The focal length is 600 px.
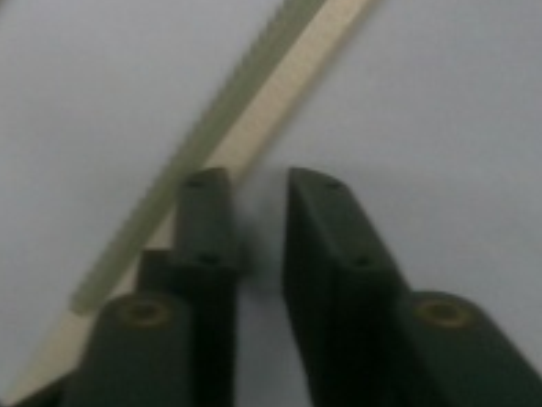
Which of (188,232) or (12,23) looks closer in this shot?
(188,232)

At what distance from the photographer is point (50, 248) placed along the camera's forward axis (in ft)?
0.356

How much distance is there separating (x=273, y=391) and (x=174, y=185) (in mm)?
43

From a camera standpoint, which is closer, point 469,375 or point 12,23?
point 469,375

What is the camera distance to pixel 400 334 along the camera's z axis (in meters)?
0.065

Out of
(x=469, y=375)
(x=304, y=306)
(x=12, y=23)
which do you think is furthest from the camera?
(x=12, y=23)

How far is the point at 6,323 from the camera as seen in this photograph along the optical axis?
0.110 m

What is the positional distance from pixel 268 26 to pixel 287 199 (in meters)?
0.033

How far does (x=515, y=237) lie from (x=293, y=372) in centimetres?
4.6

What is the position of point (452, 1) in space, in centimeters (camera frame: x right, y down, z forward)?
(3.1, -3.5, 10.6)

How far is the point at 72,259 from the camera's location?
0.109 metres

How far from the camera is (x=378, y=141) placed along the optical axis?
0.108m

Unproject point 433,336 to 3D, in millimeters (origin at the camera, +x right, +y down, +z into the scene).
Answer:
(16, 13, 63)

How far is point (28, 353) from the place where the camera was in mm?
110

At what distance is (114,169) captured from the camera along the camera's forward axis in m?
0.107

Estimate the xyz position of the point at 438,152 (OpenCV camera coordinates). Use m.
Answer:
(0.029, -0.009, 0.109)

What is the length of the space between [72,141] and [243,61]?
0.034 m

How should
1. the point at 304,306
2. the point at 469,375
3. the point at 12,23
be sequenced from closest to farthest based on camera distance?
the point at 469,375 < the point at 304,306 < the point at 12,23

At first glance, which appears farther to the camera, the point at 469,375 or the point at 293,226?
the point at 293,226

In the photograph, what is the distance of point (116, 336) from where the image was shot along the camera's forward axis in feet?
0.199

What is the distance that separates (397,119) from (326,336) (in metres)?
0.050

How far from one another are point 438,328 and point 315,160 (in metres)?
0.047

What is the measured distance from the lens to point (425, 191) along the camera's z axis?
0.110 meters
